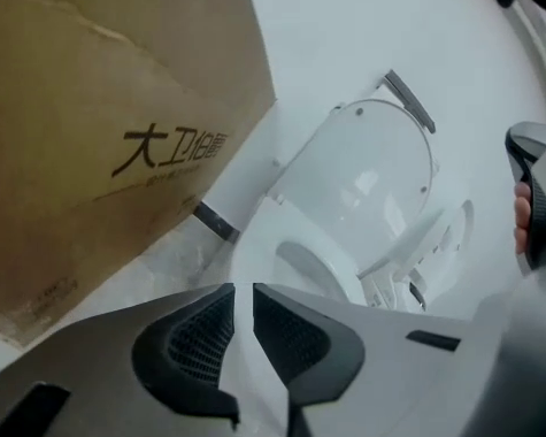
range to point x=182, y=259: 607 millimetres
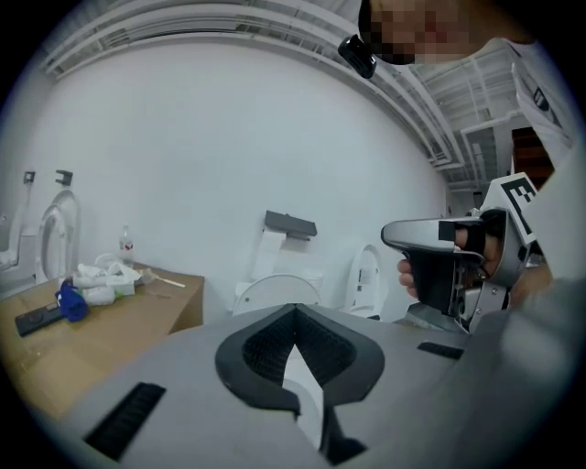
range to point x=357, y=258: 860 millimetres
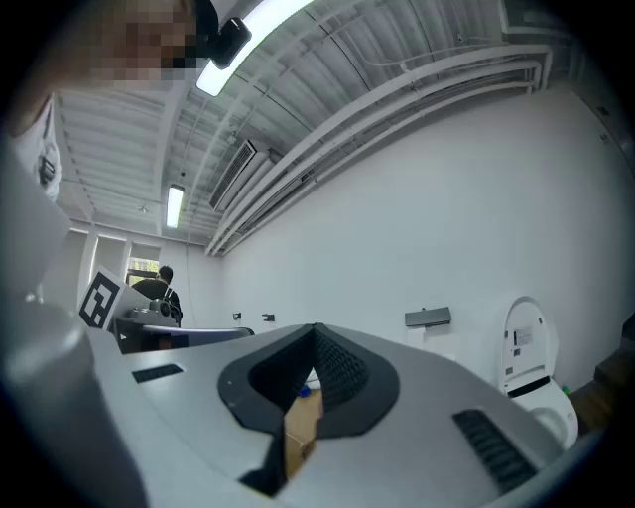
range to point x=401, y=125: 944 millimetres
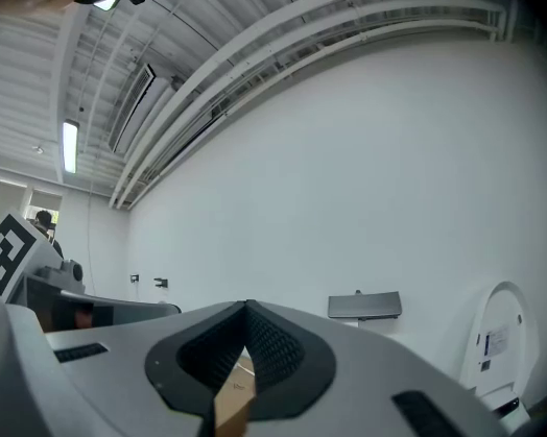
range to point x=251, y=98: 1120 millimetres
